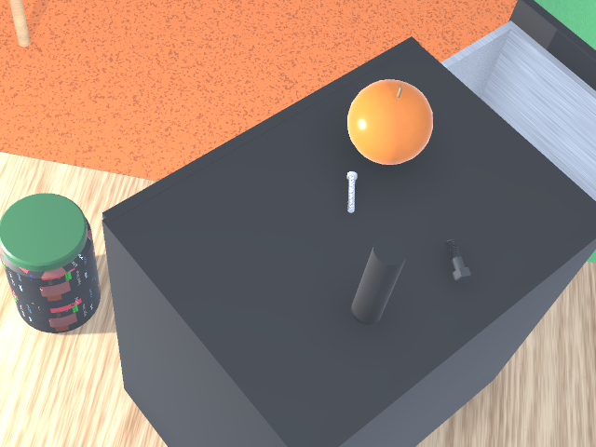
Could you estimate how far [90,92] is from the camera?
2071 millimetres

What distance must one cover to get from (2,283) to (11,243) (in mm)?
154

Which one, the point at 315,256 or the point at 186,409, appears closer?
the point at 315,256

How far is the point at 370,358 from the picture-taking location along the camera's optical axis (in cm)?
60.2

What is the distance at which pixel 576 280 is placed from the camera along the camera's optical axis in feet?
3.432

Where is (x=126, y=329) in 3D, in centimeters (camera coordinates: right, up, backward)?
(-14.9, -9.1, -75.7)

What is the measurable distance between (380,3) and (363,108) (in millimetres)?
1778

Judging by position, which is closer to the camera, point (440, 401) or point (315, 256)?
point (315, 256)

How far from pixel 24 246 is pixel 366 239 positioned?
350mm

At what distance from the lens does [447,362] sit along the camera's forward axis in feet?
2.041

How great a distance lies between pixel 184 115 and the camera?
6.785ft

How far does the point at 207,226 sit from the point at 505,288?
224mm

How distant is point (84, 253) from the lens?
84.4cm

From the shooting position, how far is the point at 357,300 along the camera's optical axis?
60.1 cm

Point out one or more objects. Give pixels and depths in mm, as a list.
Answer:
- cylinder (379,278): 561 mm

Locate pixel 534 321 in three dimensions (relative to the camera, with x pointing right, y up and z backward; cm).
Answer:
(21.9, -9.1, -81.2)

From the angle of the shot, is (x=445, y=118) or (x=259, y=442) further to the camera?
(x=445, y=118)

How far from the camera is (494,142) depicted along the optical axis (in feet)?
2.362
